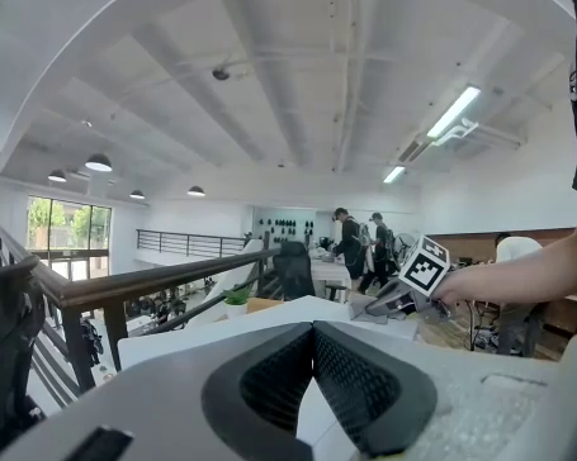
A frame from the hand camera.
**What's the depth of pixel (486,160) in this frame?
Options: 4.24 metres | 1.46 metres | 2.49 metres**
2.49 metres

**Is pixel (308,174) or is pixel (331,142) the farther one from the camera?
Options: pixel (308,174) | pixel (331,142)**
pixel (308,174)

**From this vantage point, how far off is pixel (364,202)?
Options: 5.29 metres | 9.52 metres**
5.29 metres

